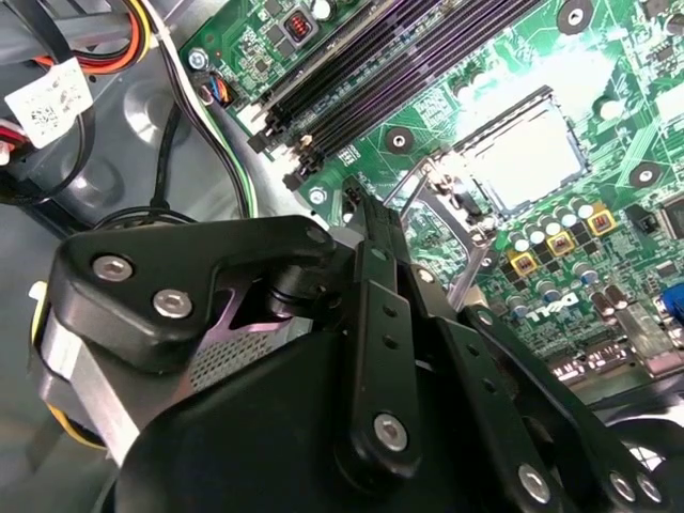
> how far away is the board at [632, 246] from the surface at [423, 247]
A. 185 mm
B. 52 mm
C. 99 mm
C
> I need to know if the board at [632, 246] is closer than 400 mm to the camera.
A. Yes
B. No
A
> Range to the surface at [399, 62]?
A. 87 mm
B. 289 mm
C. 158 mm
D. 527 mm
C
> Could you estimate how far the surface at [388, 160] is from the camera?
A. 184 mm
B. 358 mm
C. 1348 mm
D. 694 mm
A
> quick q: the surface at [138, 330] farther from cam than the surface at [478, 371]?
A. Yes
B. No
B
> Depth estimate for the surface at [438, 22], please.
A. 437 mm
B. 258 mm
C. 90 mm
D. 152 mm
D
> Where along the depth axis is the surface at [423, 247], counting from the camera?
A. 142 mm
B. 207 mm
B
